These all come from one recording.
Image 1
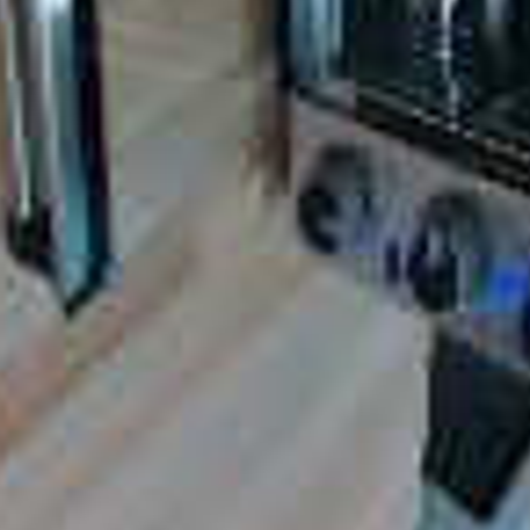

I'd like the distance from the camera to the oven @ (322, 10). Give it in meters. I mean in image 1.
0.470 metres

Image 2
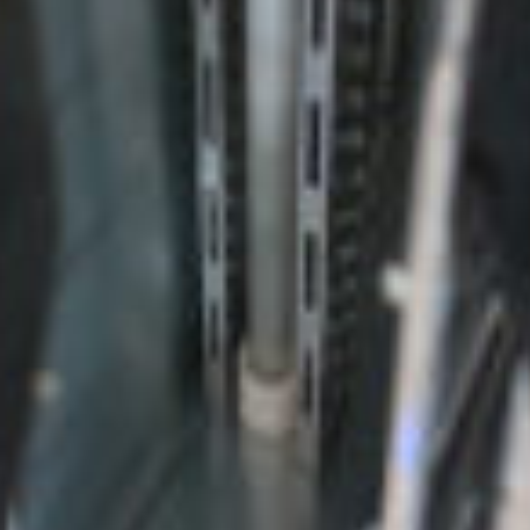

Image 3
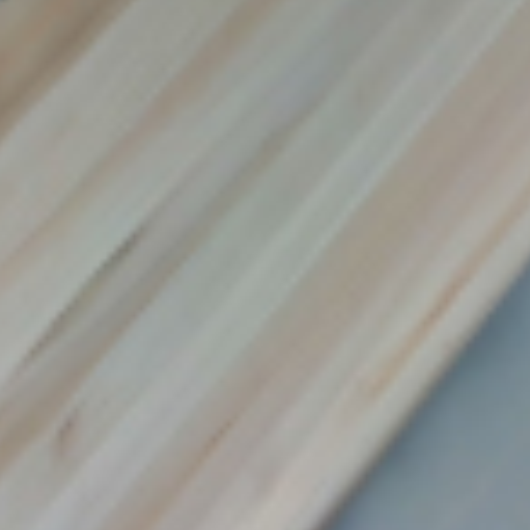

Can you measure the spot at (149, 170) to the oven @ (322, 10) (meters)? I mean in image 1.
0.117 metres

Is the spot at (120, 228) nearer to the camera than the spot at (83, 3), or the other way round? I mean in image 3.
the spot at (83, 3)

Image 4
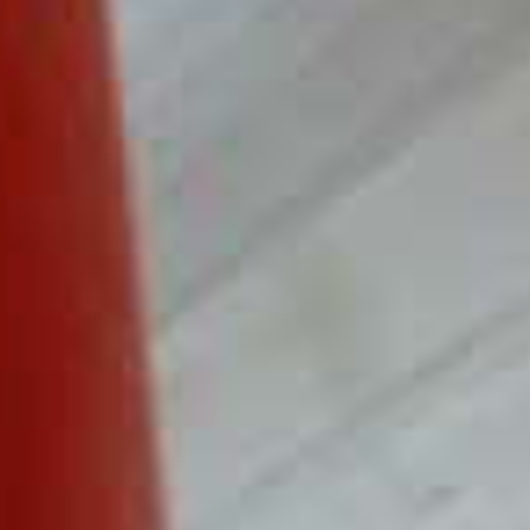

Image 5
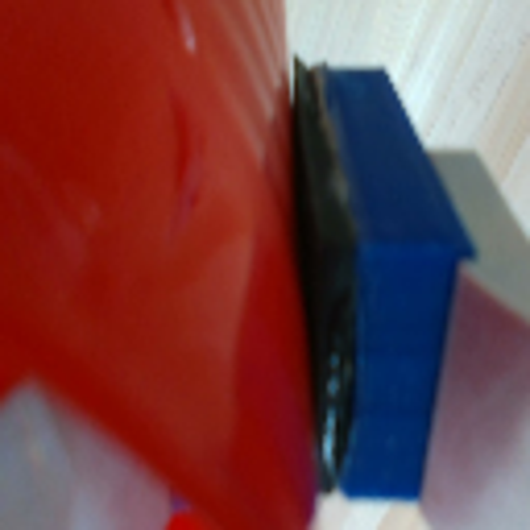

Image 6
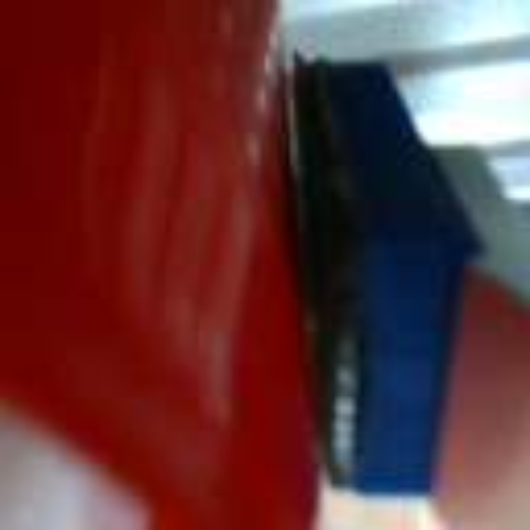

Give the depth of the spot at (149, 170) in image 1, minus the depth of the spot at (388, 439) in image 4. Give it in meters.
0.250 metres

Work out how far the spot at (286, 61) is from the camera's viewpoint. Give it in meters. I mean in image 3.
0.401 metres

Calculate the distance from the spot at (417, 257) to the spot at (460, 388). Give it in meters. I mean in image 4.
0.031 metres

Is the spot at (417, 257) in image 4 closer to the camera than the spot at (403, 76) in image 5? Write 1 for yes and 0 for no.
1

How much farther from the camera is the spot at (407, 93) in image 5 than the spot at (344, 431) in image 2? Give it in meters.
0.162 metres

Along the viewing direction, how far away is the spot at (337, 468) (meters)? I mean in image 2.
0.206 metres

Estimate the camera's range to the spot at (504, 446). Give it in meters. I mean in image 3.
0.657 metres

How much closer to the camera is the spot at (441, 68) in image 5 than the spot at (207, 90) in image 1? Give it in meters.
0.086 metres

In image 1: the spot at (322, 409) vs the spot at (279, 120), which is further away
the spot at (322, 409)

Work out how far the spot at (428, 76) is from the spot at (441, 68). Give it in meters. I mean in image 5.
0.009 metres

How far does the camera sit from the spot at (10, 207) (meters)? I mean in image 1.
0.367 metres

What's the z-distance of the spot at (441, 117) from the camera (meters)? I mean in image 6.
0.224 metres

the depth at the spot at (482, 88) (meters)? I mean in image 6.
0.217 metres

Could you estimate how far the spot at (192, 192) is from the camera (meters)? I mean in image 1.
0.457 metres

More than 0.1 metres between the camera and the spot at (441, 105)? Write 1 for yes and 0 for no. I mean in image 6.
1

